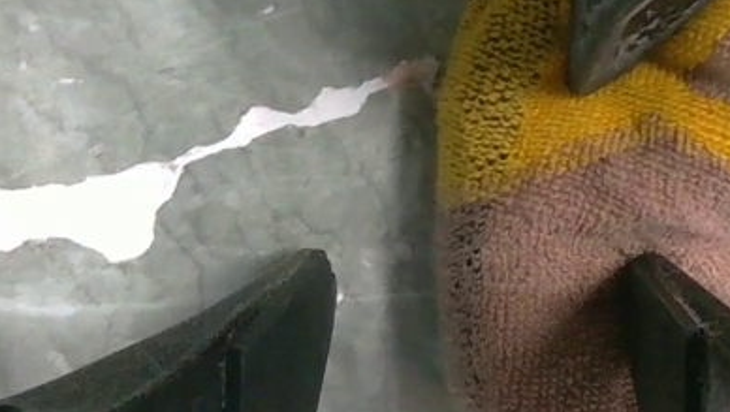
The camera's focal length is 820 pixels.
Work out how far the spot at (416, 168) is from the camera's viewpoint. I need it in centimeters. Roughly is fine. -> About 16cm.
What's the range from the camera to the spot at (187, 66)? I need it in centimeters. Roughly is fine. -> Its depth is about 14cm.
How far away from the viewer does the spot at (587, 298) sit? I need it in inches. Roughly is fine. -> I'd say 5in.
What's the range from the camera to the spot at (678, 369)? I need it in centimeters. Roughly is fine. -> Approximately 9cm.
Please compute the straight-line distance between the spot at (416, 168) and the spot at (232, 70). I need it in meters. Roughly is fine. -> Around 0.04m.
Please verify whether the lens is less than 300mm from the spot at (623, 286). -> Yes.
